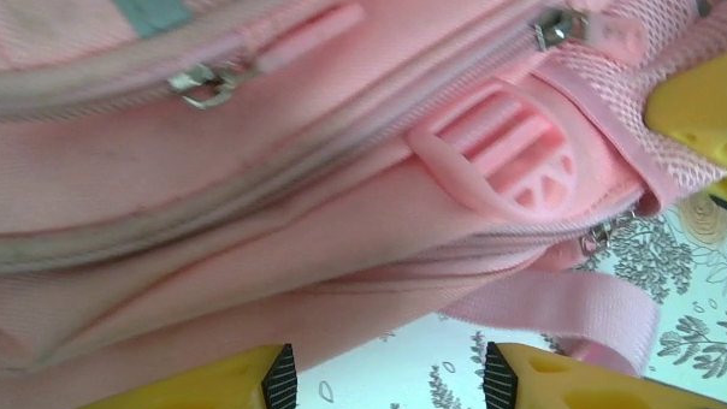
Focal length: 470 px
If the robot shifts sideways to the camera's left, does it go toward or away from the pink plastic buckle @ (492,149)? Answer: away from
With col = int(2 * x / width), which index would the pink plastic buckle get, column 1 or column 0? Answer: column 1
